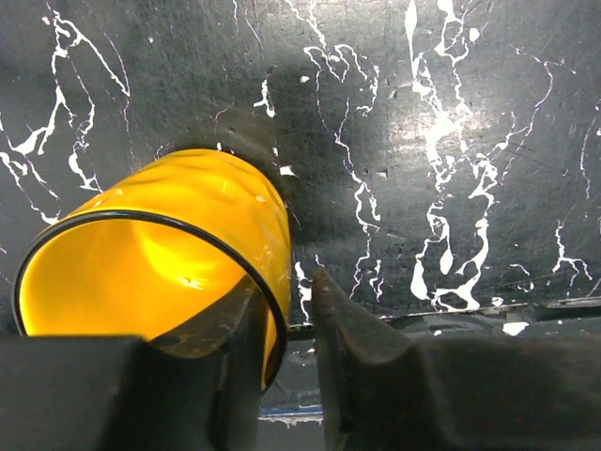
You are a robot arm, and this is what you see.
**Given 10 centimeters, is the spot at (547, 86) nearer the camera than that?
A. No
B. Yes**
A

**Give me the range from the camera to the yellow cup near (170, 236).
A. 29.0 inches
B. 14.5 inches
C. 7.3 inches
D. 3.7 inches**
C

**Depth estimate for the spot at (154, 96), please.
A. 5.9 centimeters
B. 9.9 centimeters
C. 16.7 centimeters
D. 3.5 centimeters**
C

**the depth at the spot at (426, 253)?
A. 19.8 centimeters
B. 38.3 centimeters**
A

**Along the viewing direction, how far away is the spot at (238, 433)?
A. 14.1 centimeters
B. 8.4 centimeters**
B

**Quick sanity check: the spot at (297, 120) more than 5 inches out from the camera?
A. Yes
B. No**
A

